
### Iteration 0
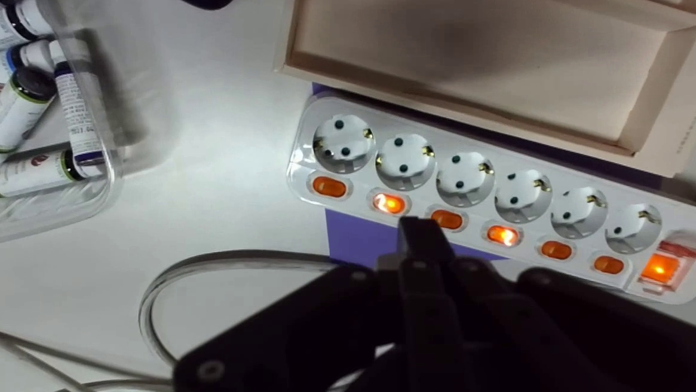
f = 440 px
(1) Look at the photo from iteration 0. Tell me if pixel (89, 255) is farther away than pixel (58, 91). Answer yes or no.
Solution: Yes.

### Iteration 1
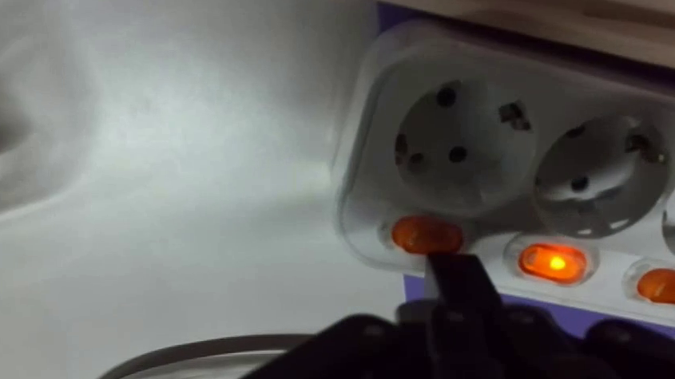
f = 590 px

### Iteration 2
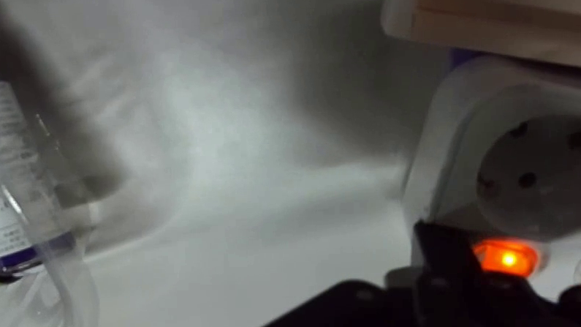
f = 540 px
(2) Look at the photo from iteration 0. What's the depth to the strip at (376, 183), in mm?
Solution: 295 mm.
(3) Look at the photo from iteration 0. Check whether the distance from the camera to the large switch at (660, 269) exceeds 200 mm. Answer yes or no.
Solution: Yes.
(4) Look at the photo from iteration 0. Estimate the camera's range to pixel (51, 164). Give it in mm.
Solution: 293 mm.
